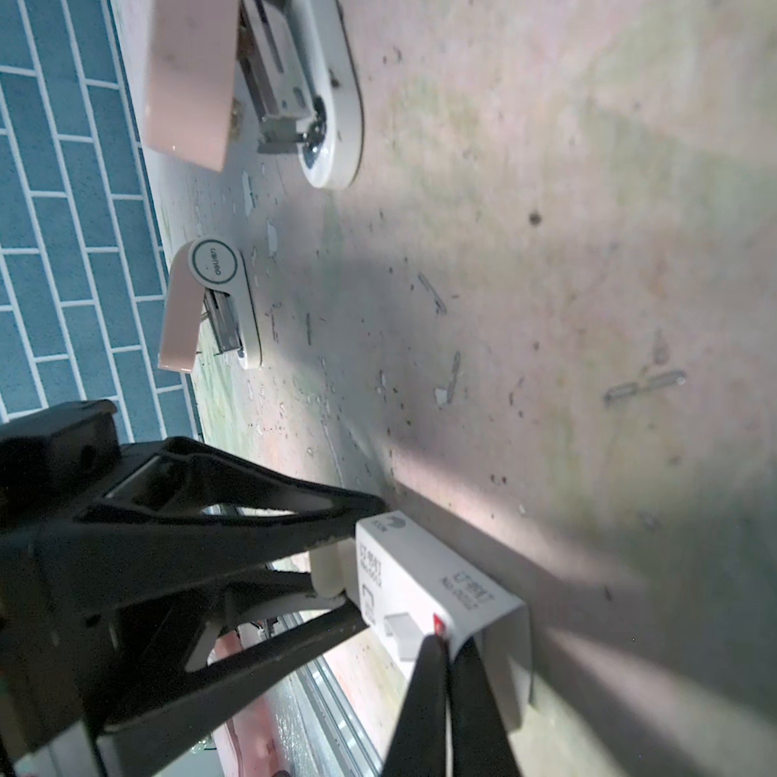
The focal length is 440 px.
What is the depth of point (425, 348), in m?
0.106
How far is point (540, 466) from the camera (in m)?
0.081
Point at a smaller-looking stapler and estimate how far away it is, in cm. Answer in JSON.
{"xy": [210, 292], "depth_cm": 23.4}
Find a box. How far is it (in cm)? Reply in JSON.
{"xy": [426, 594], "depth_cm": 9.4}
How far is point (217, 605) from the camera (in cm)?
13.8
